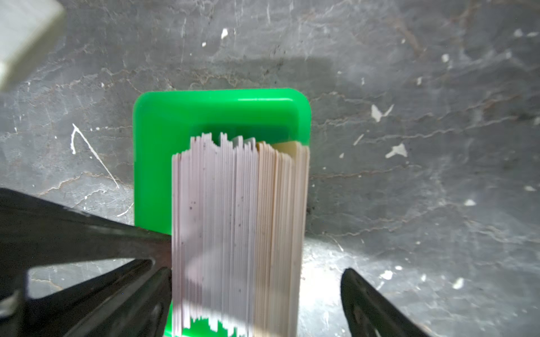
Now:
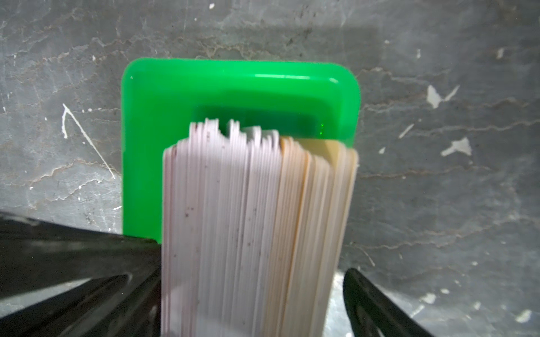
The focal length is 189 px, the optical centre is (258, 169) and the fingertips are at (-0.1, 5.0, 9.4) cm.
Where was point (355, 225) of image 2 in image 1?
[325, 218]
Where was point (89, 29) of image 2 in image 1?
[99, 61]
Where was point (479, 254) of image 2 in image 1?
[420, 235]
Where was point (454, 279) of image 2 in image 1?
[404, 257]
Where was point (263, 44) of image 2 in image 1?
[245, 74]
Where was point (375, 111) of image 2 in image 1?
[334, 125]
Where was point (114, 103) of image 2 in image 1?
[119, 122]
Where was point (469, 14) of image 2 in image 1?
[395, 53]
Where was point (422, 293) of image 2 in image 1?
[381, 271]
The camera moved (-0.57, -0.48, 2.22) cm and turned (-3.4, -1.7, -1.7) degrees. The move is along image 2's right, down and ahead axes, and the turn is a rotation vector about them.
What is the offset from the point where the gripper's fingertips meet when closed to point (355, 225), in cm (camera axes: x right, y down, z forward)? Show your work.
Same point in image 1: (325, 218)
Lens distortion: small
Without the rotation = (325, 218) rotated by (3.4, 1.7, 1.7) degrees = (329, 209)
Parallax in x = 329 - 355 = -26 px
Pixels from centre = 329 - 258 = 71 px
Depth = (focal length * move right - pixels from centre * move ahead) / parallax = (189 * (-0.57) - 71 * 2.22) / (-26) = (-107.73 - 157.62) / (-26) = -265.35 / (-26) = 10.2 cm
Right of the camera = (x - centre x) * depth / focal length = (355 - 258) * 10.2 / 189 = 5.2 cm
Down from the camera = (y - centre y) * depth / focal length = (225 - 169) * 10.2 / 189 = 3.0 cm
Offset = (right, down, depth) - fingertips = (5.2, 3.0, 10.2) - (-0.1, 5.0, 9.4) = (5.3, -2.0, 0.8) cm
Between the fingers? no
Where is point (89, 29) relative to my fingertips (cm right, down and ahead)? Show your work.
Same point in image 1: (99, 61)
Lens distortion: small
Without the rotation = (99, 61) rotated by (3.4, 1.7, 1.7) degrees = (106, 44)
Parallax in x = 106 - 89 = 17 px
Pixels from centre = 106 - 258 = -152 px
Depth = (focal length * move right - pixels from centre * move ahead) / parallax = (189 * (-0.57) - (-152) * 2.22) / 17 = (-107.73 - (-337.44)) / 17 = 229.71 / 17 = 13.5 cm
Right of the camera ~ -12.1 cm
Down from the camera ~ -9.4 cm
Offset = (right, down, depth) - fingertips = (-12.1, -9.4, 13.5) - (-0.1, 5.0, 9.4) = (-12.0, -14.4, 4.1) cm
Between the fingers? no
